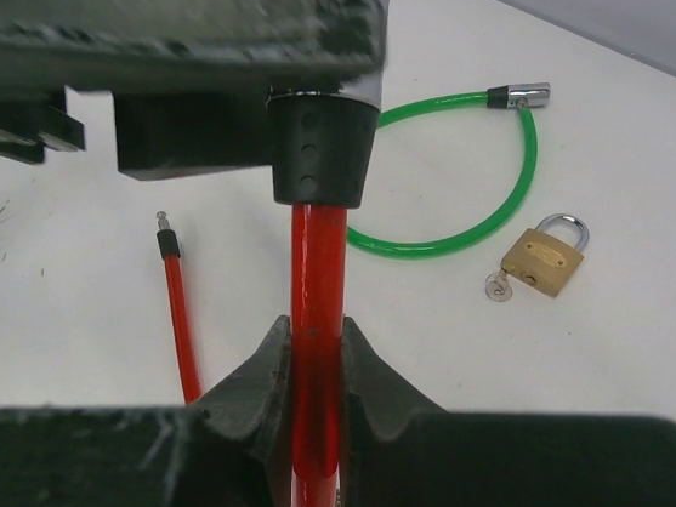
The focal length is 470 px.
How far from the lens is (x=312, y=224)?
0.101 meters

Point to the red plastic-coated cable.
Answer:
(318, 280)

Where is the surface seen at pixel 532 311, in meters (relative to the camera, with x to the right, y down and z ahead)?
(0.146, 0.044, 0.359)

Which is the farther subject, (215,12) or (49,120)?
(49,120)

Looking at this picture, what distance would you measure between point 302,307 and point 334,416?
0.029m

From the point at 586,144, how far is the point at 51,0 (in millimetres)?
471

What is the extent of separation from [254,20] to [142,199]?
45.0 cm

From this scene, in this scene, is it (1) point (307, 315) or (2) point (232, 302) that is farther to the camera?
(2) point (232, 302)

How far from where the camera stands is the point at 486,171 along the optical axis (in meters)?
0.446

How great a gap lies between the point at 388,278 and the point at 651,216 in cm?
22.1

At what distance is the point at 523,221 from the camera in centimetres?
40.7

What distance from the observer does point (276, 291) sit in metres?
0.398

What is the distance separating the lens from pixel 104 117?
1.894ft

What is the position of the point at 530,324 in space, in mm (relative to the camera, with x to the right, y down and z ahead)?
(143, 53, 353)

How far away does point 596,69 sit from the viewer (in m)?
0.508

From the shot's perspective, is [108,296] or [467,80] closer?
[108,296]

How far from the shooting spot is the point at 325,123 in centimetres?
9.5

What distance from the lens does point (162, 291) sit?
0.413 m
